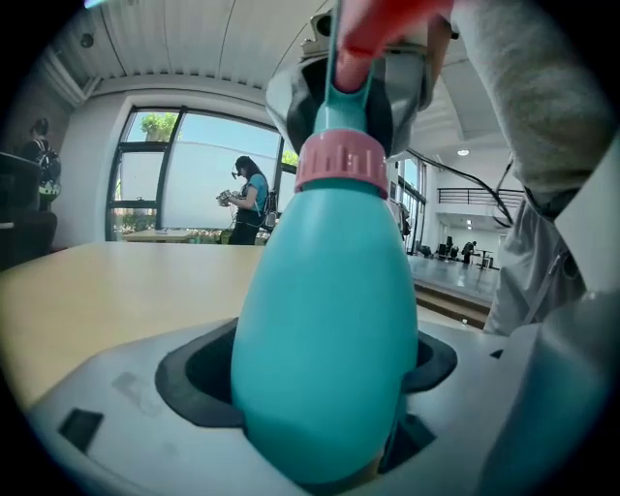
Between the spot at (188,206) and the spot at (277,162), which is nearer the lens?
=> The spot at (188,206)
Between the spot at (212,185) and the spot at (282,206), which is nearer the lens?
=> The spot at (212,185)
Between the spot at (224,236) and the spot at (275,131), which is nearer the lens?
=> The spot at (224,236)
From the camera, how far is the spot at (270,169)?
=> 2.19 m
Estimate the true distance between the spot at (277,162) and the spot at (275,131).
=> 0.58 m
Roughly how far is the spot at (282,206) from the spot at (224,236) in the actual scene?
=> 1.07 m
